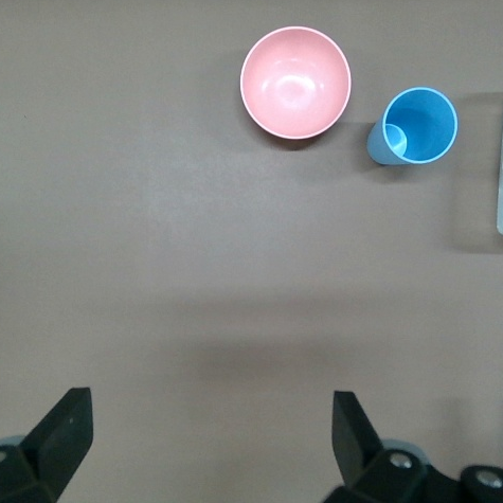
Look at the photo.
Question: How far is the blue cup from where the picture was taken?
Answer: 51.8 cm.

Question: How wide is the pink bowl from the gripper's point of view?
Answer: 13.7 cm.

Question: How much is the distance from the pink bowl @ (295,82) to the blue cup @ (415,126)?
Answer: 16.4 cm.

